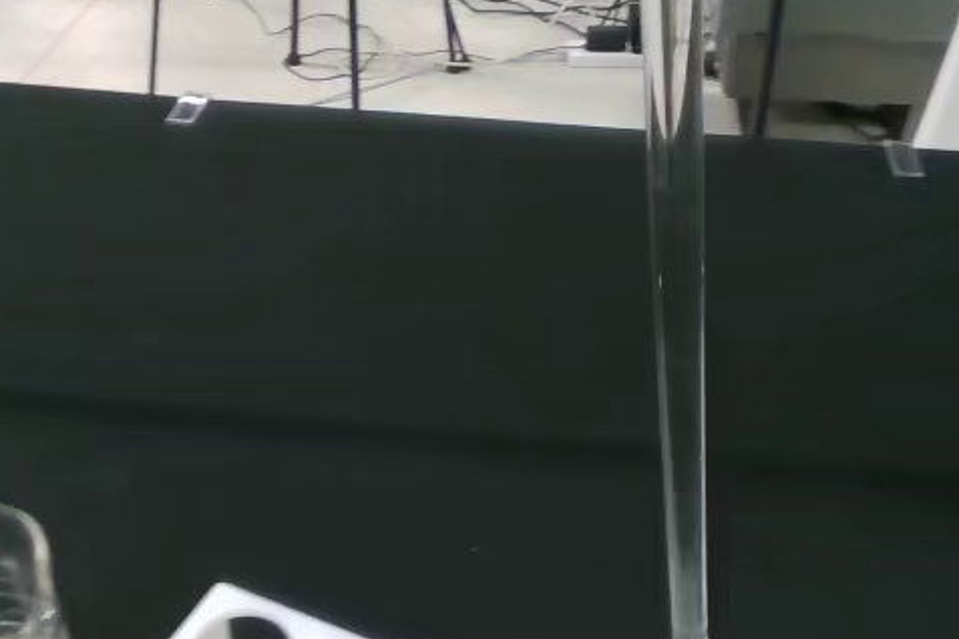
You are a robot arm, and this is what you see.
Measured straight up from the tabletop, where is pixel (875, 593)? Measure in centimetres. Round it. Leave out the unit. 0
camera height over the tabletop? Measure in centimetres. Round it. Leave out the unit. 41
